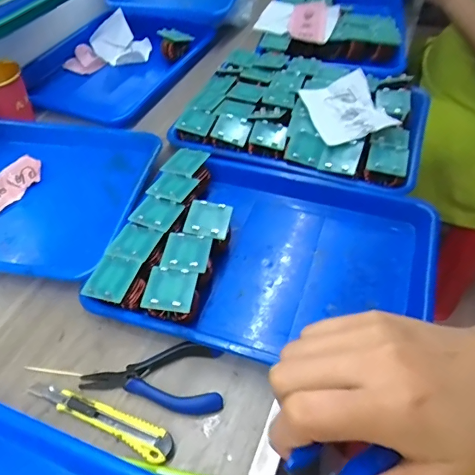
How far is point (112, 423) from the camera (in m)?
0.356
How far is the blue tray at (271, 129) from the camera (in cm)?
60.5
